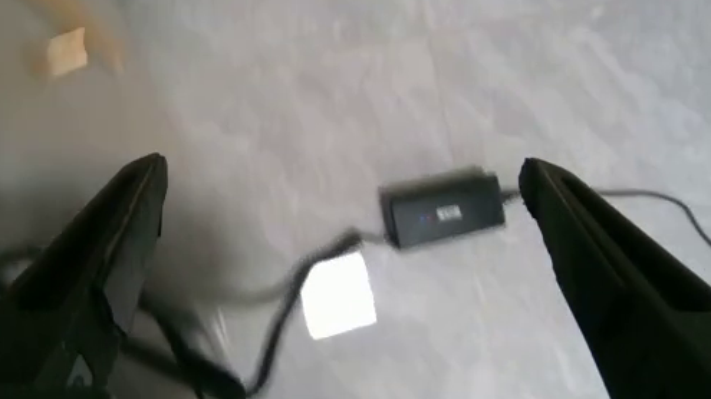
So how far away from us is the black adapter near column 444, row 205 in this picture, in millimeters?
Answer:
around 825 mm
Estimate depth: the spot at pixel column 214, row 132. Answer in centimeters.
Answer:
around 74.9 cm
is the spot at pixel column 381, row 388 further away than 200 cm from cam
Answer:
no
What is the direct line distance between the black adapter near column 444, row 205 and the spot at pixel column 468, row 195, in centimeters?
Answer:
around 4.7 cm
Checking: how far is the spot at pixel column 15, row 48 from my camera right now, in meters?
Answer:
around 0.670 m
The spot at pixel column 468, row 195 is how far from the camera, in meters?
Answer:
around 0.832 m
